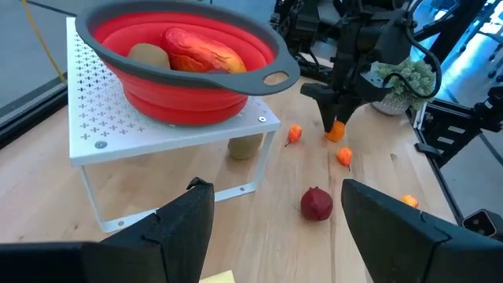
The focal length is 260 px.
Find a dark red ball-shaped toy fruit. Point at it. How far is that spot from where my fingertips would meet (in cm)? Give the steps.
Where the fingertips would meet: at (277, 188), depth: about 11.0 cm
Dark red ball-shaped toy fruit: at (317, 203), depth: about 35.9 cm
Ahead = object depth - fingertip depth = 35.9 - 11.0 = 24.9 cm
Right of the fingertips: about 8.0 cm
Down from the fingertips: about 6.5 cm
Distance = sqrt(ahead^2 + right^2 + down^2) = sqrt(24.9^2 + 8.0^2 + 6.5^2) = 26.9 cm
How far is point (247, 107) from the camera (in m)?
0.32
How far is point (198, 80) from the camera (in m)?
0.19
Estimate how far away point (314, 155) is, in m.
0.49
